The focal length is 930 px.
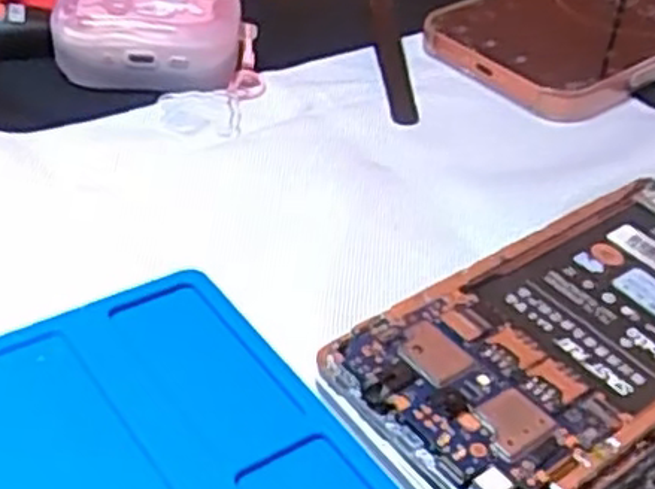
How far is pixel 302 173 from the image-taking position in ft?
1.020

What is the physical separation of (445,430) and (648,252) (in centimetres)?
10.0

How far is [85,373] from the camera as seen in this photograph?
0.758 feet

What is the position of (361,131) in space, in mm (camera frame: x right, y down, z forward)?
(12, -40, 333)

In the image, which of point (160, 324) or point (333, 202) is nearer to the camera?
point (160, 324)

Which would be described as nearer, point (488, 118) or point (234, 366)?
point (234, 366)

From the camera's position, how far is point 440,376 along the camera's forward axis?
21.9 cm

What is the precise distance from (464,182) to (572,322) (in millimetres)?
84

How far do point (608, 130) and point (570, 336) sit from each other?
0.425ft

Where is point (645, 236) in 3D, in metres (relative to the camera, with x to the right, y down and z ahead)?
(0.095, -0.003, 0.274)

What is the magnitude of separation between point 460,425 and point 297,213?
0.376 feet

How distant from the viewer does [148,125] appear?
0.330 metres

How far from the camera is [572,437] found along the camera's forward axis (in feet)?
0.678

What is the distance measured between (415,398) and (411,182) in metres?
0.117

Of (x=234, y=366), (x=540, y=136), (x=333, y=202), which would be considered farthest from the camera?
(x=540, y=136)

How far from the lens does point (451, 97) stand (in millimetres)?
359

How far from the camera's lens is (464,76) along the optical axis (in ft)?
1.212

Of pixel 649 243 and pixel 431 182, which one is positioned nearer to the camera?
pixel 649 243

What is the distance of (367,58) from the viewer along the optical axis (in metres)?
0.379

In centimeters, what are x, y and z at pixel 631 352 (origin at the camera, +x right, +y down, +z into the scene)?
(7.9, 2.8, 23.6)

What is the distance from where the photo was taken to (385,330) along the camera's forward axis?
23.2 centimetres

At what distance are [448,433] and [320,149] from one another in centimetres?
14.1

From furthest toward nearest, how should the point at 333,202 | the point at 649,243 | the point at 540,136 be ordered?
the point at 540,136, the point at 333,202, the point at 649,243
